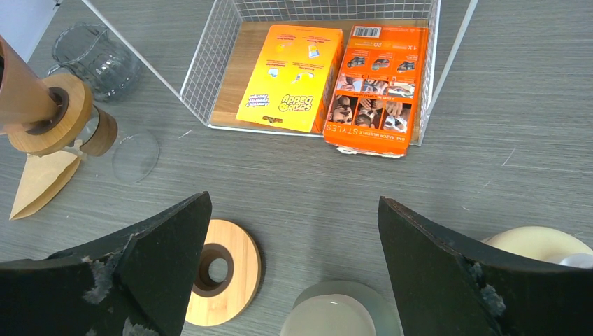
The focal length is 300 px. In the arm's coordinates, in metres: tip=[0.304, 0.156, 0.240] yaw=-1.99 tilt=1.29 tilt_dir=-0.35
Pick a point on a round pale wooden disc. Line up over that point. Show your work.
Round pale wooden disc: pixel (219, 300)
Where the gripper would land: (342, 256)
Gap right in the picture ≈ -0.138 m
Gap up in the picture ≈ -0.048 m
Picture right, in the arm's axes = (cos(yaw), sin(yaw)) = (cos(-1.99), sin(-1.99)) = (-0.407, -0.913)
Picture up, in the arm's axes = (-sin(yaw), cos(yaw)) = (0.913, -0.407)
Move = gap right * picture right + gap up * picture up = -0.138 * (-0.407, -0.913) + (-0.048) * (0.913, -0.407) = (0.012, 0.146) m
Target = tip + move = (0.304, 0.156) + (0.012, 0.146) = (0.316, 0.302) m
Length of the move = sqrt(0.012^2 + 0.146^2) = 0.146 m
Already lined up (within 0.02 m)? 0.146 >= 0.02, so no
